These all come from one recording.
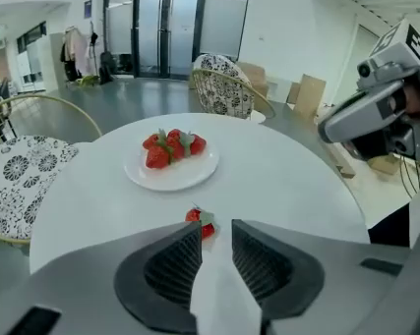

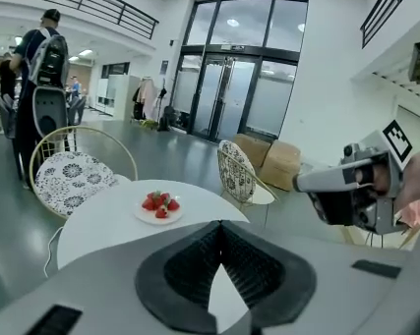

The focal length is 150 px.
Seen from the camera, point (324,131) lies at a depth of 8.4 ft.
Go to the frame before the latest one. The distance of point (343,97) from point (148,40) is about 15.9 ft.
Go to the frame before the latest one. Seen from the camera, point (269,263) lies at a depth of 0.2 ft.
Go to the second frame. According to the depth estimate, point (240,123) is 11.6 ft from the camera.
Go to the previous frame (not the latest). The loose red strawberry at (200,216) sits 0.5 ft from the camera.
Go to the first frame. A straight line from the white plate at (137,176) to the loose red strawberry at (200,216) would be 0.4 ft long.
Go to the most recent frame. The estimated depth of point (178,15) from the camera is 10.0 ft.
